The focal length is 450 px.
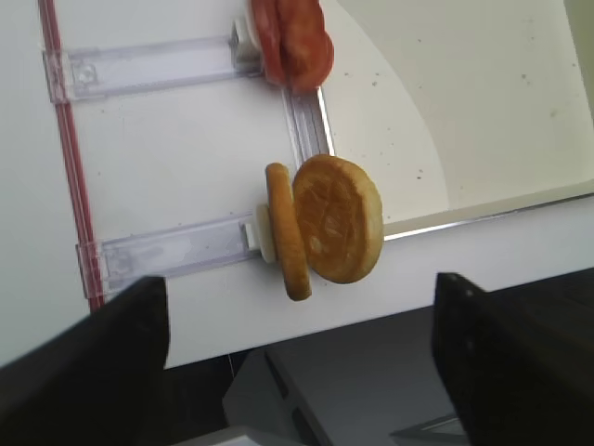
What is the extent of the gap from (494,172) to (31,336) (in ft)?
1.225

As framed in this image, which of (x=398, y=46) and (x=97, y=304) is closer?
(x=97, y=304)

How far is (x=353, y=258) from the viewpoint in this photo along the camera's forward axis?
29.2 cm

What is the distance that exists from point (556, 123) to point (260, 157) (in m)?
0.257

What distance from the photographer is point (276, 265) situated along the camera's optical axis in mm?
349

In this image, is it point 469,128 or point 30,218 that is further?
point 469,128

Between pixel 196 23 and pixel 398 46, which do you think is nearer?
pixel 196 23

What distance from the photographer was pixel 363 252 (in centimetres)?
28.4

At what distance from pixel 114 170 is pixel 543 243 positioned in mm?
350

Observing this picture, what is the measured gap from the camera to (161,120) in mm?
342

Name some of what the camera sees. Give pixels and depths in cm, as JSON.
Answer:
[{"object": "bun halves", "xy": [325, 224], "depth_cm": 30.9}]

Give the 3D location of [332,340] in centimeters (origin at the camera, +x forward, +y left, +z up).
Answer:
(58.9, -4.4, -18.0)

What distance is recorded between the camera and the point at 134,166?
1.104 ft

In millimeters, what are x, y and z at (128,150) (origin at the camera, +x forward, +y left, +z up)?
(337, 125, 38)

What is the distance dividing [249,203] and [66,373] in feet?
0.910

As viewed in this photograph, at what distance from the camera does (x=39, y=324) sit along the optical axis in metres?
0.319

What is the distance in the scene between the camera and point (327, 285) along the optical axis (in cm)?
35.4

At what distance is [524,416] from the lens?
0.076 metres
